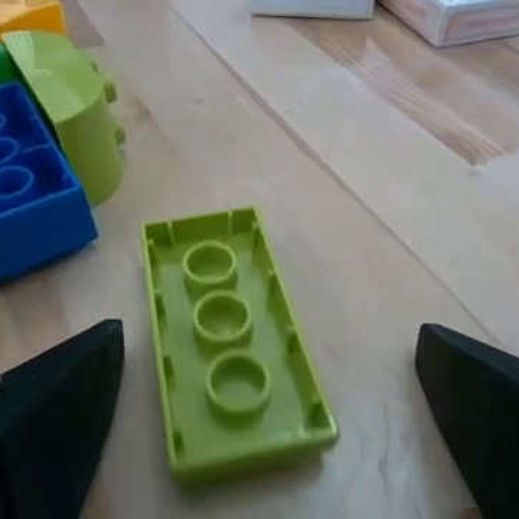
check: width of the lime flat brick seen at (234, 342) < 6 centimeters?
yes

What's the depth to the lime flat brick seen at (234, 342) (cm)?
10.4 centimeters

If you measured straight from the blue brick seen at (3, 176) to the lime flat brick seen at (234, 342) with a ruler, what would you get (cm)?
7.0 centimeters

